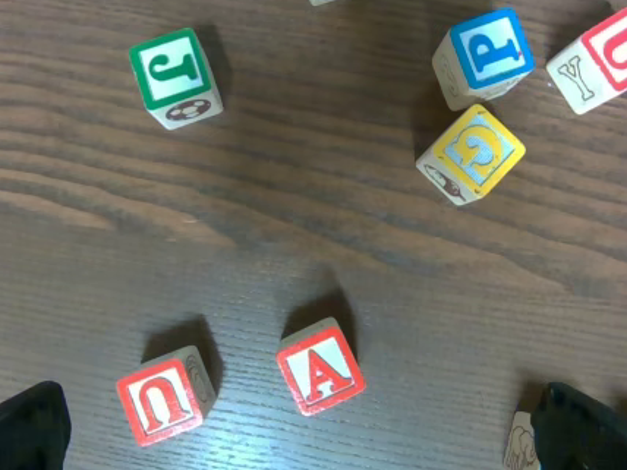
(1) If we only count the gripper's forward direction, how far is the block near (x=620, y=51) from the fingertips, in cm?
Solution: Approx. 14.7 centimetres.
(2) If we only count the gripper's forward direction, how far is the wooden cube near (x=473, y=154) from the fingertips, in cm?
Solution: Approx. 12.6 centimetres.
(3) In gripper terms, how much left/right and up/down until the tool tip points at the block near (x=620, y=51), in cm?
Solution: Right 13.9 centimetres / up 5.7 centimetres.
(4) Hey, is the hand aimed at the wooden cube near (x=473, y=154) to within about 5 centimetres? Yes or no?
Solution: No.
